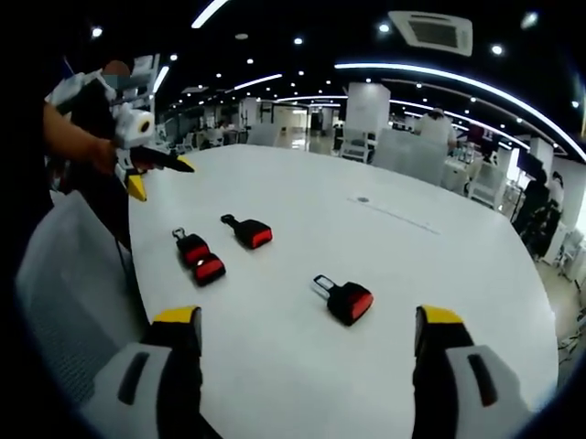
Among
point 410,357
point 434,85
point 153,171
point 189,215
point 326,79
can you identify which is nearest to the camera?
point 410,357

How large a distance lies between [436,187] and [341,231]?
2.573ft

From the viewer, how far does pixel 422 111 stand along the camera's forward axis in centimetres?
473.8

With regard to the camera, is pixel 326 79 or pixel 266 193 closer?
pixel 266 193

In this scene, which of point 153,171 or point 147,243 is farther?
point 153,171

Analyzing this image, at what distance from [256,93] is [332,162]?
6.635 m

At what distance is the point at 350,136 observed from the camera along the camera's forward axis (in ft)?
9.504

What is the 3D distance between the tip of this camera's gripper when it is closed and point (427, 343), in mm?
84

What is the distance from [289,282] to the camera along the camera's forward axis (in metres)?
0.282

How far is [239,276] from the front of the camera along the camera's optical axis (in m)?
0.284

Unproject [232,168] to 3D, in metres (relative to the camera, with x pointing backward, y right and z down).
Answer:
(-0.874, -0.328, -0.272)

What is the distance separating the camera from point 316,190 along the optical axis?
0.628 m

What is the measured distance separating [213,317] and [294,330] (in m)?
0.106

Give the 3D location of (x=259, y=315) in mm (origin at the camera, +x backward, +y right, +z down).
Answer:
(-228, -52, 117)

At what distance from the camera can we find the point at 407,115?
5.139 meters

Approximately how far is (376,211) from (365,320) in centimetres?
35.7

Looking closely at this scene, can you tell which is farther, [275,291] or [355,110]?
[355,110]

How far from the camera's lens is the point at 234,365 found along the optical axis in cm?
16.2

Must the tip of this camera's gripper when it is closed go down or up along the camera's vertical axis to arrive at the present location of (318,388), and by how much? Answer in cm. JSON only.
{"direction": "down", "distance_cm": 10.7}

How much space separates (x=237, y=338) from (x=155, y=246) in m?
0.285

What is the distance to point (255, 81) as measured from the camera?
4.762m

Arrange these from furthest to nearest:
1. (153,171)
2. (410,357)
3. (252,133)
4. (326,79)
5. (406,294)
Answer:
(326,79)
(252,133)
(153,171)
(406,294)
(410,357)

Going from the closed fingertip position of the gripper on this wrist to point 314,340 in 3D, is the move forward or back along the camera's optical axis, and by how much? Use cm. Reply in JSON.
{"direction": "forward", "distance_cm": 7.4}

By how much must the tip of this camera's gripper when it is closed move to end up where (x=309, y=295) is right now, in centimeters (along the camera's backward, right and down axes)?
(-13.6, 0.9, 3.9)

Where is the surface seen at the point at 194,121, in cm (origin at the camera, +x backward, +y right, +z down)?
(-512.1, -352.6, -348.0)

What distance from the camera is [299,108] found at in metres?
5.811

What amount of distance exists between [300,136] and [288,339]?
651.0 centimetres
